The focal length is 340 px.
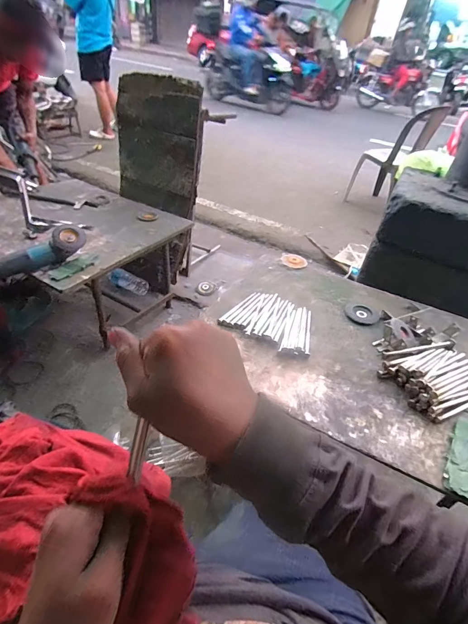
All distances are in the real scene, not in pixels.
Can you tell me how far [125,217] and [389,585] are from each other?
4.741 ft

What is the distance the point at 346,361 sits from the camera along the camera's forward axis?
0.835 meters

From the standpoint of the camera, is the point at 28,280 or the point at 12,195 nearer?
the point at 12,195

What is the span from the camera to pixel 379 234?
1092 mm

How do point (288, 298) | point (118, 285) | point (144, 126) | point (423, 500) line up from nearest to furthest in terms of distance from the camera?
point (423, 500) < point (288, 298) < point (144, 126) < point (118, 285)

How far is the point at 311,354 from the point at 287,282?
0.312 m

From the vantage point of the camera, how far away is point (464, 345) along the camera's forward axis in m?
0.907

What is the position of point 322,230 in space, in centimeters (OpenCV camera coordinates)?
(64.9, -59.9, 248.3)

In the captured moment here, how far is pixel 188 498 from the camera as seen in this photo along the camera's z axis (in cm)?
96.1

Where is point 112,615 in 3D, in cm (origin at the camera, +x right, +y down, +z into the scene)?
(-7.6, 18.9, 21.0)

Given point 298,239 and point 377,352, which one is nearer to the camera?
point 377,352

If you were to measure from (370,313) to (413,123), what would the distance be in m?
2.088

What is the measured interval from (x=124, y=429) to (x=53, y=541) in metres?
0.837

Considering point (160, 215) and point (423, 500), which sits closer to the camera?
point (423, 500)

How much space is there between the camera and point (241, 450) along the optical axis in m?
0.216

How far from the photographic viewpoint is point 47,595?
0.201 metres

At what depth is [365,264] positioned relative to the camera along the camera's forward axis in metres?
1.164

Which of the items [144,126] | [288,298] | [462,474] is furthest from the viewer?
[144,126]

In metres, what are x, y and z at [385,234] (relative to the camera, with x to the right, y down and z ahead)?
(0.486, -0.248, 1.082)

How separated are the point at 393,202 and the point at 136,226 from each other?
0.929 meters

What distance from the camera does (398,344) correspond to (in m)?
0.852

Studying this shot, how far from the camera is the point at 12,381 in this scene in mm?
1196

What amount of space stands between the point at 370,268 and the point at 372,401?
553 mm
